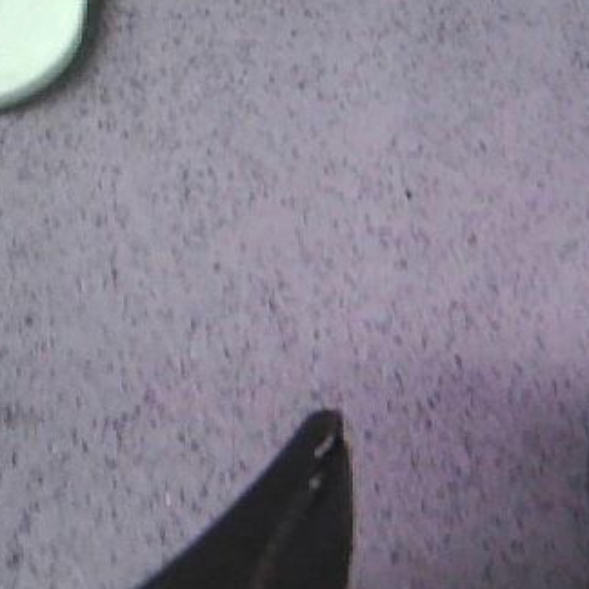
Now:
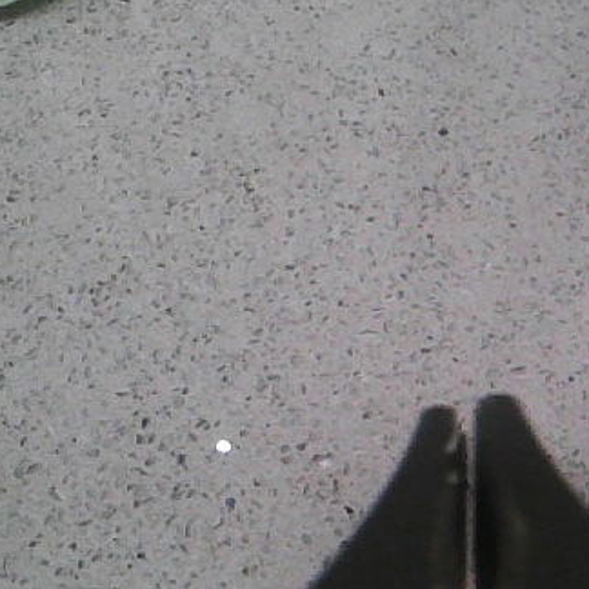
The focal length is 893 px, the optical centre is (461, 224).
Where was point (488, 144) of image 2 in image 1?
[518, 256]
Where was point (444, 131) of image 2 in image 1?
[473, 241]
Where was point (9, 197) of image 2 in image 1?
[27, 323]
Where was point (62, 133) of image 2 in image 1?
[79, 248]
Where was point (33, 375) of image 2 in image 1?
[58, 527]
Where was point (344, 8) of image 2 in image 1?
[370, 96]
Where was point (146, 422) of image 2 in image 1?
hidden
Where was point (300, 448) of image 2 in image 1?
out of view
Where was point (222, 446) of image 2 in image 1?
out of view
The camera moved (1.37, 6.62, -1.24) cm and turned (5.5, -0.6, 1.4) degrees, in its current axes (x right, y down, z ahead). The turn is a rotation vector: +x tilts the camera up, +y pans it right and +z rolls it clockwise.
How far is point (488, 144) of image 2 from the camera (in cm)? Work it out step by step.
Same point in image 1: (518, 256)
Lens distortion: small
Without the rotation = (518, 256) rotated by (-5.5, 0.6, -1.4) degrees = (530, 341)
Parallax in y = 341 - 144 = 197 px
Pixels from centre = 341 - 224 = 117 px
Depth = (focal length * move down - pixels from centre * move ahead) / parallax = (893 * 6.62 - 117 * (-1.24)) / 197 = (5911.66 - (-145.08)) / 197 = 6056.74 / 197 = 30.7 cm
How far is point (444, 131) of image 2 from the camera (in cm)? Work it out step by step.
Same point in image 1: (473, 241)
Lens distortion: small
Without the rotation = (473, 241) rotated by (-5.5, 0.6, -1.4) degrees = (484, 327)
Parallax in y = 327 - 131 = 196 px
Pixels from centre = 327 - 224 = 103 px
Depth = (focal length * move down - pixels from centre * move ahead) / parallax = (893 * 6.62 - 103 * (-1.24)) / 196 = (5911.66 - (-127.72)) / 196 = 6039.38 / 196 = 30.8 cm
